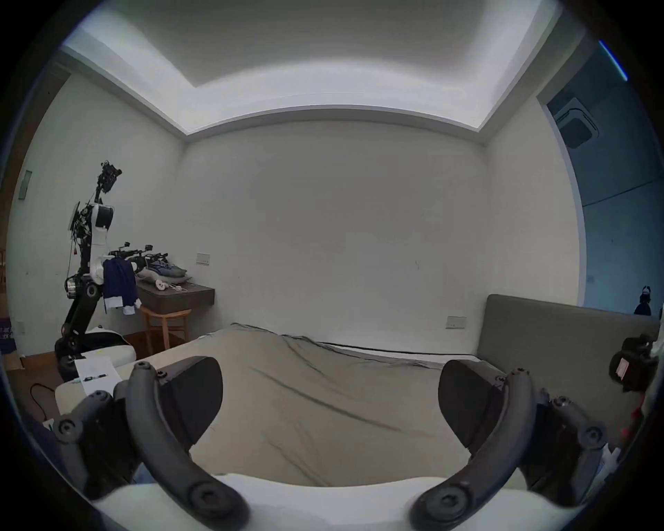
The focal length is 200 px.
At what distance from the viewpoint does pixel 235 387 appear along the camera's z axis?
2.178 ft

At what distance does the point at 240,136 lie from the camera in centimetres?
154.4

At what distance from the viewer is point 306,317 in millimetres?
1430

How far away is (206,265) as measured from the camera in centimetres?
156.1

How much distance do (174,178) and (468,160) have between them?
303.9 centimetres

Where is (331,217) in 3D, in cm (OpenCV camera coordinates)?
(-1.0, -35.9, 141.6)

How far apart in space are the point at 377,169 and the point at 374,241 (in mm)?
567

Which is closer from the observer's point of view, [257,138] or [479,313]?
[479,313]

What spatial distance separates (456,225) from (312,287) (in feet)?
3.91

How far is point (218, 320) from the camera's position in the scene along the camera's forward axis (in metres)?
1.54

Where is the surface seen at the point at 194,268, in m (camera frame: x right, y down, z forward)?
(-1.310, 0.016, 1.580)

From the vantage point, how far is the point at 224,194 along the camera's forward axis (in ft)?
5.08

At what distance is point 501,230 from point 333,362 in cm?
156.3

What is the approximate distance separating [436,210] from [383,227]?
0.45 metres

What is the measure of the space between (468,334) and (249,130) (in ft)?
8.80

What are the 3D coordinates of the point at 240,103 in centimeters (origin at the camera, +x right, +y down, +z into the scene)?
(-85.7, -152.6, 128.8)

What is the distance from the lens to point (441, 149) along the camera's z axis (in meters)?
1.30

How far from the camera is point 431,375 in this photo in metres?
0.93

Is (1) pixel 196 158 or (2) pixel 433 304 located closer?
(2) pixel 433 304

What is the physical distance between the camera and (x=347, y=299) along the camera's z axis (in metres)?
1.39
